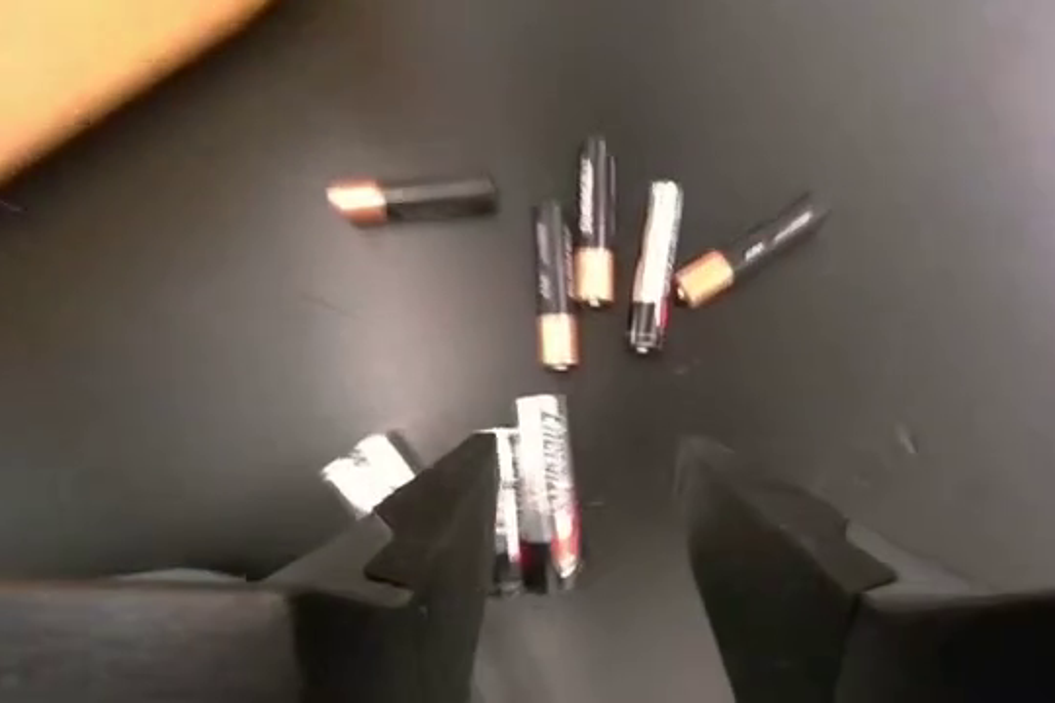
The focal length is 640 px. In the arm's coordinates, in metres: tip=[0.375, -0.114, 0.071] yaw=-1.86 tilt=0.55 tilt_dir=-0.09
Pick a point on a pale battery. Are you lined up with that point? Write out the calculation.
Pale battery: pixel (542, 512)
Where the gripper would land: (599, 473)
Offset right in the image ≈ -0.016 m
Offset up in the image ≈ -0.010 m
Image right, in the arm's axes = (cos(yaw), sin(yaw)) = (cos(-1.86), sin(-1.86)) = (-0.285, -0.958)
Image up, in the arm's axes = (-sin(yaw), cos(yaw)) = (0.958, -0.285)
Move = offset right × image right + offset up × image up = -0.016 × (-0.285, -0.958) + (-0.010) × (0.958, -0.285) = (-0.005, 0.018) m
New position = tip + move = (0.375, -0.114) + (-0.005, 0.018) = (0.370, -0.096) m
Length of the move = √((-0.005)² + 0.018²) = 0.019 m
Lined up (within 0.02 m)? 0.019 < 0.02, so yes
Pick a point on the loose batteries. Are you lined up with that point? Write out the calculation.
Loose batteries: pixel (585, 247)
Where the gripper would land: (599, 473)
Offset right in the image ≈ -0.003 m
Offset up in the image ≈ 0.059 m
Image right, in the arm's axes = (cos(yaw), sin(yaw)) = (cos(-1.86), sin(-1.86)) = (-0.285, -0.958)
Image up, in the arm's axes = (-sin(yaw), cos(yaw)) = (0.958, -0.285)
Move = offset right × image right + offset up × image up = -0.003 × (-0.285, -0.958) + 0.059 × (0.958, -0.285) = (0.057, -0.014) m
New position = tip + move = (0.375, -0.114) + (0.057, -0.014) = (0.432, -0.128) m
Length of the move = √(0.057² + (-0.014)²) = 0.059 m
Lined up (within 0.02 m)? 0.059 ≥ 0.02, so no
